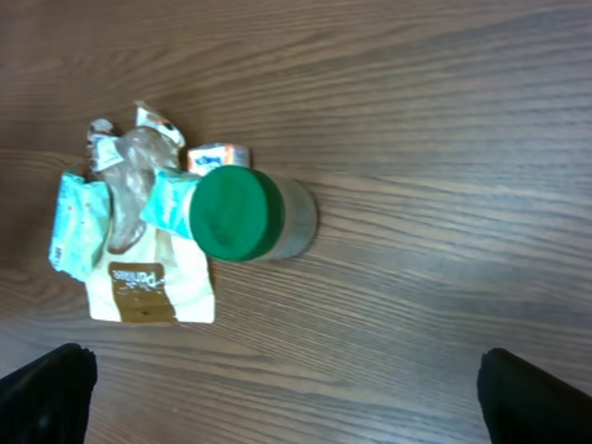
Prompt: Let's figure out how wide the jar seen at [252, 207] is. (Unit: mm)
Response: 60

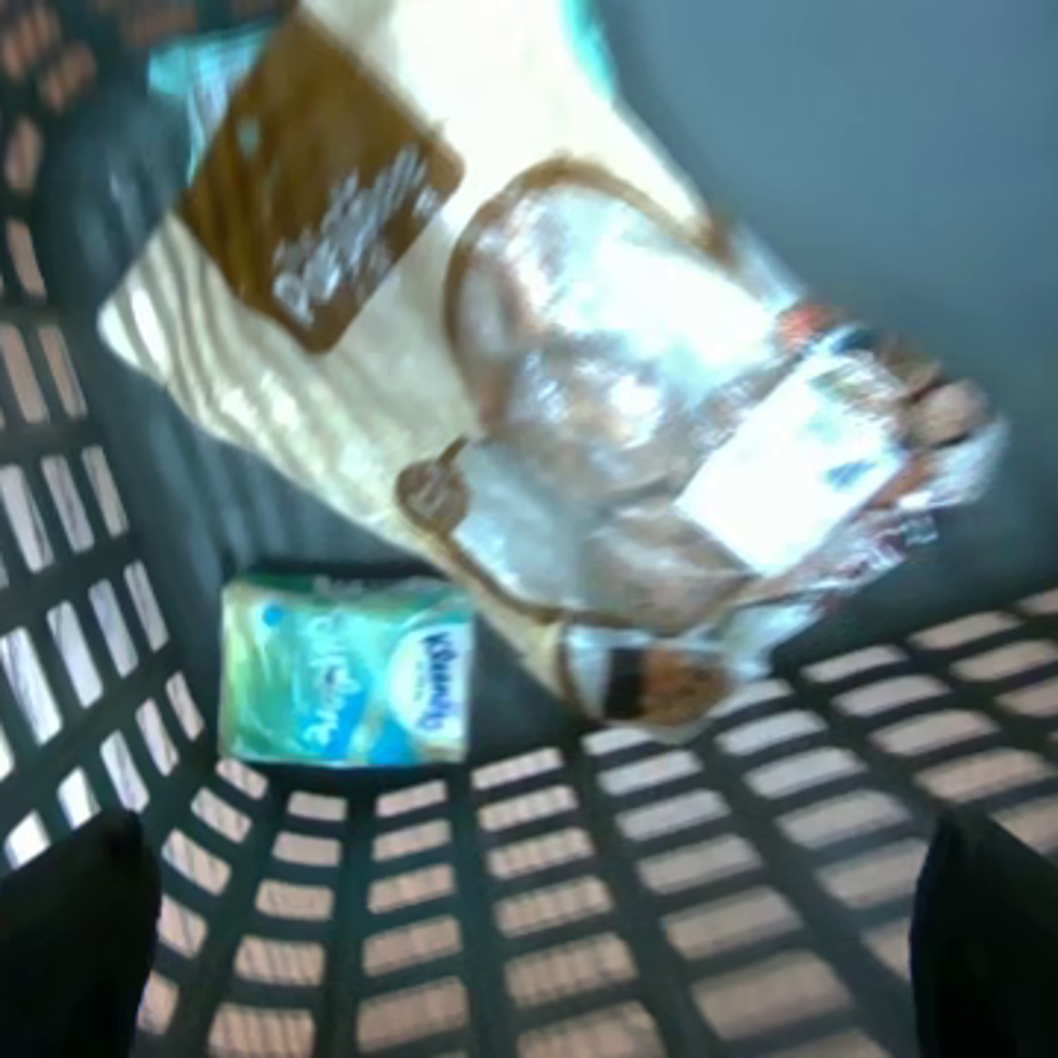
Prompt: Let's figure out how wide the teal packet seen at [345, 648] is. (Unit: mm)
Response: 72

